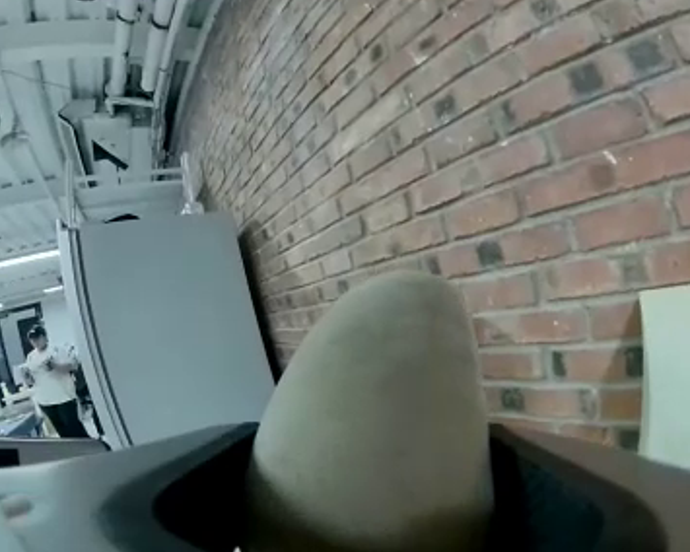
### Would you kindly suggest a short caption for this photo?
Tilted gripper view of an indoor workspace

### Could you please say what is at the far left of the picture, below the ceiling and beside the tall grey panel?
It is a person in a white top and dark trousers.

### How far from the point near (374, 446) is the spot at pixel (426, 41)? Answer in a sentence.
The distance is about 0.566 m.

### Is the spot at pixel (564, 113) located more distant from the camera compared to the point near (374, 446)?
yep

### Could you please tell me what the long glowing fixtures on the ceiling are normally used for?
They are normally used to light up the room.

